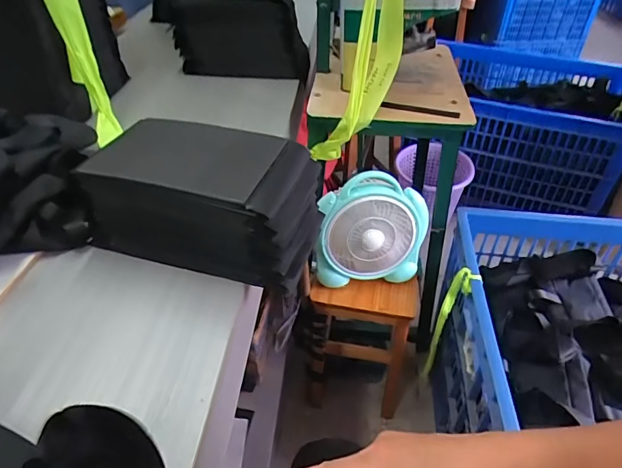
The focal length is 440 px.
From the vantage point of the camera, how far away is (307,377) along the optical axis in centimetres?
114.1

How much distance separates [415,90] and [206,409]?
830 millimetres

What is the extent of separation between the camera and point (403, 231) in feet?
3.044

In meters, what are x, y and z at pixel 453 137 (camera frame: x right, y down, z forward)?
(0.286, -0.194, 0.890)

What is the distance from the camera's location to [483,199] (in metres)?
1.728

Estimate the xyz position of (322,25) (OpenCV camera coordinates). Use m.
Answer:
(0.025, -0.473, 1.009)

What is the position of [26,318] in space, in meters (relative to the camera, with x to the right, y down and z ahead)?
(-0.325, 0.096, 0.506)

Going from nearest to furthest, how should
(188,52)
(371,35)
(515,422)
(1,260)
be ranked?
1. (1,260)
2. (515,422)
3. (371,35)
4. (188,52)

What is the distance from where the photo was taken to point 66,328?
50.0cm

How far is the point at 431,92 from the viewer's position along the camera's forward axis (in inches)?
39.40

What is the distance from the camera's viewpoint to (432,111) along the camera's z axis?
91.4 cm

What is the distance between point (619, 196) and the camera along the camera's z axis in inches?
57.35

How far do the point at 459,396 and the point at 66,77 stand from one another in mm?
1028

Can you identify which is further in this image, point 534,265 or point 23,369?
point 534,265

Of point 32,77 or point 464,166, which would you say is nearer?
point 32,77

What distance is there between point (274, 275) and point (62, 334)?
246 millimetres

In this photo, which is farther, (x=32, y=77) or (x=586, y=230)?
(x=586, y=230)

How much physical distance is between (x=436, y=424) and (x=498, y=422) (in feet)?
1.449

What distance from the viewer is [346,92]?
0.967 meters

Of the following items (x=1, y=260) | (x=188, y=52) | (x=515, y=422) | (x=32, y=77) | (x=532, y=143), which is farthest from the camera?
(x=532, y=143)

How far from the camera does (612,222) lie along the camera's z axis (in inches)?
40.93

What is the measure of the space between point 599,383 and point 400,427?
468mm

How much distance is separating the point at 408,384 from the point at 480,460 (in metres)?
1.002
